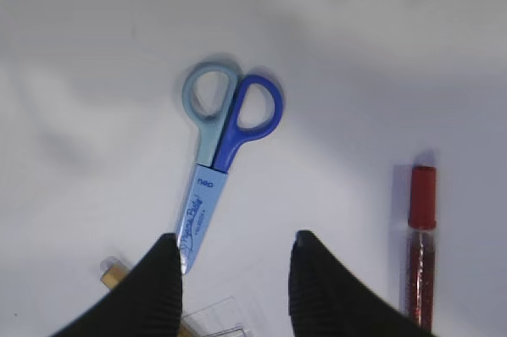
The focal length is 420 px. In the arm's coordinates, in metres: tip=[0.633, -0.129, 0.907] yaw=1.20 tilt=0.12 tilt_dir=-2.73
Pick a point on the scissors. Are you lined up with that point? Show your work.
Scissors: at (221, 138)
Where the gripper would land: (245, 137)
Gap right in the picture ≈ -0.013 m
Gap up in the picture ≈ 0.000 m
Picture right, in the arm's axes = (cos(yaw), sin(yaw)) = (cos(1.20), sin(1.20)) = (0.362, 0.932)
Picture up, in the arm's axes = (-sin(yaw), cos(yaw)) = (-0.932, 0.362)
Move = gap right * picture right + gap up * picture up = -0.013 * (0.362, 0.932) + 0.000 * (-0.932, 0.362) = (-0.005, -0.012) m
Target = tip + move = (0.633, -0.129) + (-0.005, -0.012) = (0.628, -0.141) m
Length of the move = sqrt((-0.005)^2 + (-0.012)^2) = 0.013 m
Lined up (within 0.02 m)? 0.013 < 0.02, so yes
